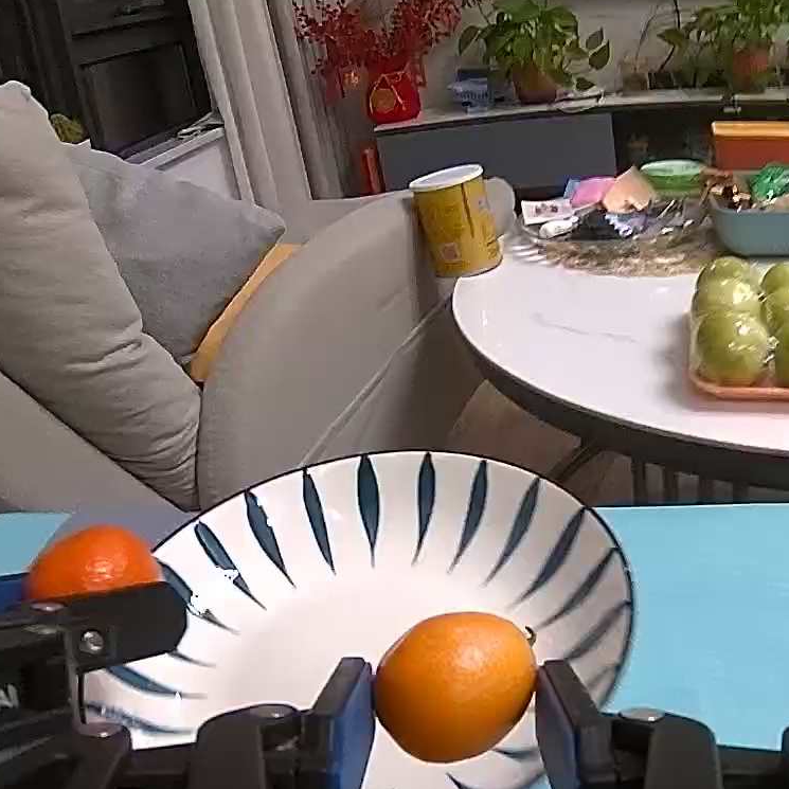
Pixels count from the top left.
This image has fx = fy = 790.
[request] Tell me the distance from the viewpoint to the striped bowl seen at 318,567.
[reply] about 30.4 cm
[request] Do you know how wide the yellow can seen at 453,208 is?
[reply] about 8.2 cm
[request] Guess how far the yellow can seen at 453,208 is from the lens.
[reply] about 85.5 cm
